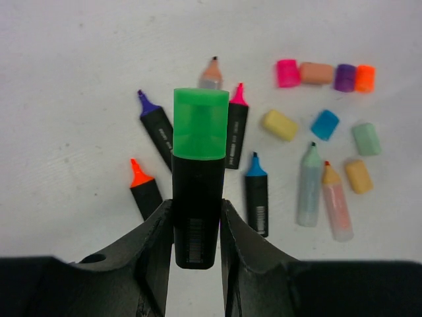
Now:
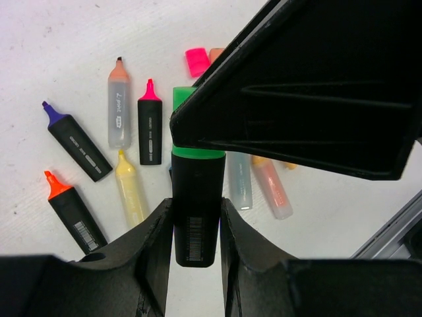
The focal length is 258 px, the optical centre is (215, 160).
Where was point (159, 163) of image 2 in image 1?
[237, 168]
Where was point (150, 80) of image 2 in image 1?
[241, 84]
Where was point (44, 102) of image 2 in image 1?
[139, 91]
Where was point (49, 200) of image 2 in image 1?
[131, 188]
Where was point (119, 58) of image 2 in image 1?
[215, 57]
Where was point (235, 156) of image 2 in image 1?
[308, 173]
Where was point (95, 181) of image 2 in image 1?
hidden
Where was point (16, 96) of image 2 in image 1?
[112, 80]
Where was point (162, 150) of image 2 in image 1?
[241, 155]
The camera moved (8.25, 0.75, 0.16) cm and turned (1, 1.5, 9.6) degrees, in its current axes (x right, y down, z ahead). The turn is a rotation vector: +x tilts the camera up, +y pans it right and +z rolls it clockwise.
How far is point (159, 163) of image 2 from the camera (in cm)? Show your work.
Match in image 1: (237, 168)
Lens distortion: small
With the camera's turn undone = (237, 168) rotated by (-1, -1.5, -9.6) degrees = (232, 169)
Disparity in x = 232 − 159 = 73 px
Pixels from centre = 232 − 215 = 17 px
Depth = (focal length × move right − pixels from centre × move ahead) ÷ disparity = (258 × 8.25 − 17 × 0.16) ÷ 73 = (2128.5 − 2.72) ÷ 73 = 2125.78 ÷ 73 = 29.1 cm
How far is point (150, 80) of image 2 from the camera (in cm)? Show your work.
Match in image 1: (241, 84)
Lens distortion: small
With the camera's turn undone = (241, 84) rotated by (-1, -1.5, -9.6) degrees = (222, 86)
Disparity in x = 222 − 150 = 72 px
Pixels from centre = 222 − 215 = 7 px
Depth = (focal length × move right − pixels from centre × move ahead) ÷ disparity = (258 × 8.25 − 7 × 0.16) ÷ 72 = (2128.5 − 1.12) ÷ 72 = 2127.38 ÷ 72 = 29.5 cm
